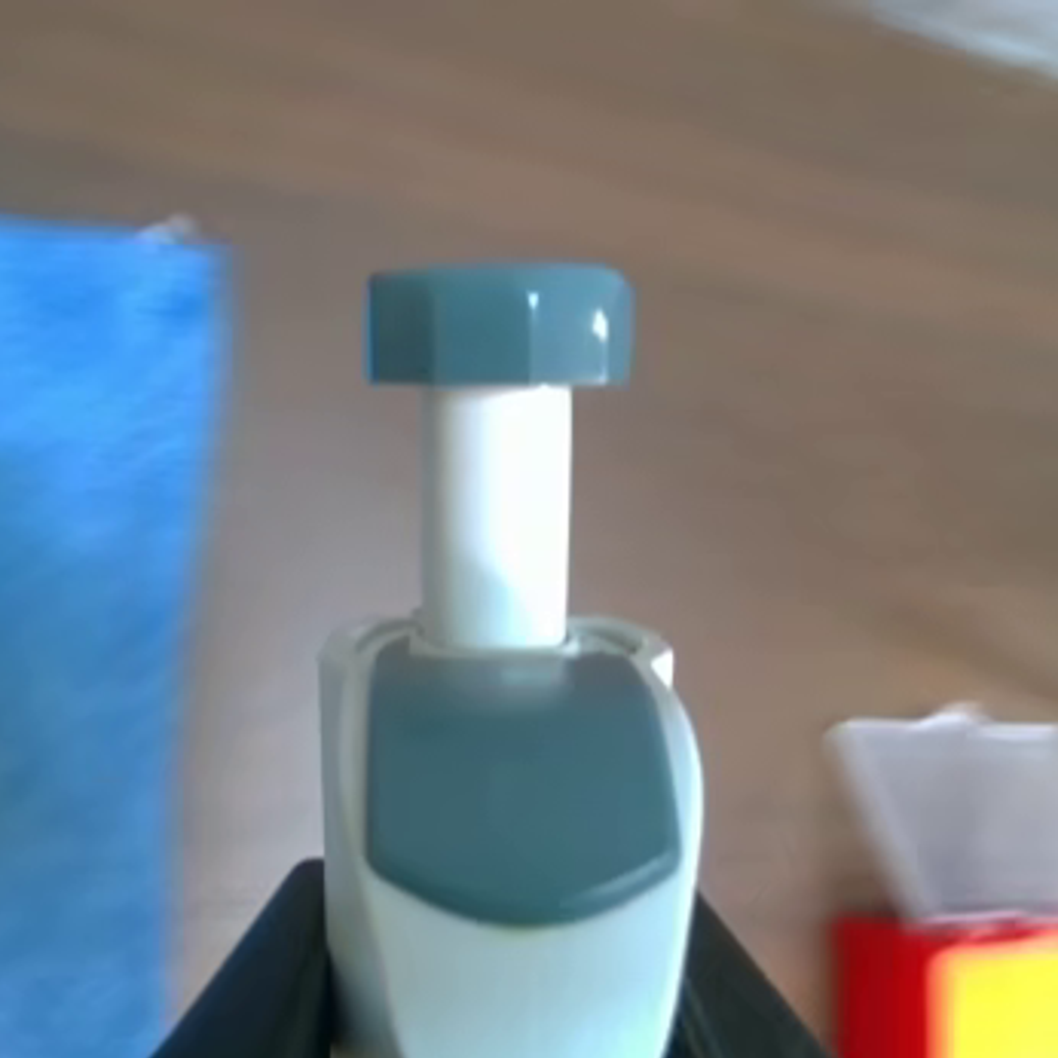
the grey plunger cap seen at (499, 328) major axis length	19mm.
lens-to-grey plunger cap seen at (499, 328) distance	69mm.
